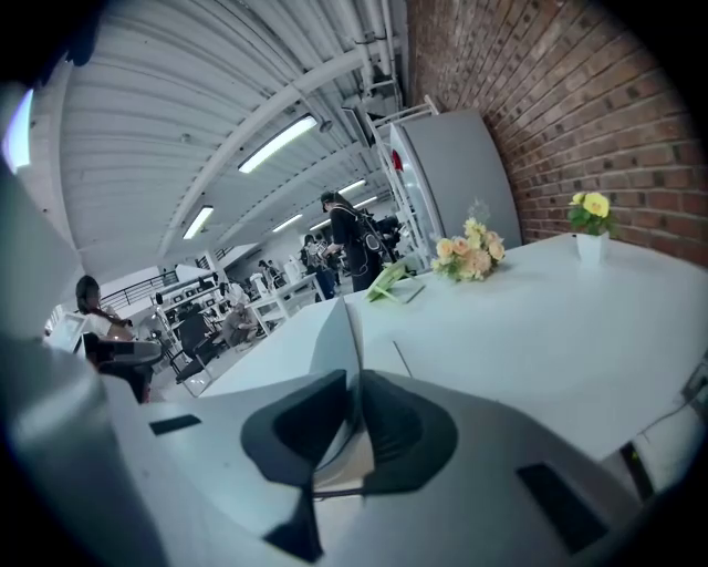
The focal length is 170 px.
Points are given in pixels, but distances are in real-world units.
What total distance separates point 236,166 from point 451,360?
11.293ft

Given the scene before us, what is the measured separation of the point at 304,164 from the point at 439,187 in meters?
3.349

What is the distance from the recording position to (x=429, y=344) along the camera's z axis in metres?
0.252

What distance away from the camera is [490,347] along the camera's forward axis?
0.618 ft

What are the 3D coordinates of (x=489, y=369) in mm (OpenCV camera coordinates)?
(164, 101, 160)

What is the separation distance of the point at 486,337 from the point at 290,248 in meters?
4.714

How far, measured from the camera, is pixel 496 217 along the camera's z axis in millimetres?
757

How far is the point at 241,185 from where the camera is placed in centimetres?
261.3

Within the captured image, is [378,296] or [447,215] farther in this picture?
[447,215]

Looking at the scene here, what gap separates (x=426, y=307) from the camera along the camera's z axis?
0.371 meters

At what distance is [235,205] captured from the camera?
10.283 ft

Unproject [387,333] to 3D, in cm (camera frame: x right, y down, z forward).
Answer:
(6.7, 9.8, 33.4)

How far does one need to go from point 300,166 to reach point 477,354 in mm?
4062

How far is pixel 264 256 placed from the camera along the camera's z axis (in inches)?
171.38

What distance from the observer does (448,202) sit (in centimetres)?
80.8

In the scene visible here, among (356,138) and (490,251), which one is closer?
(490,251)

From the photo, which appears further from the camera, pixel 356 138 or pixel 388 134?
pixel 356 138

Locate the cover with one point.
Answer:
(334,329)
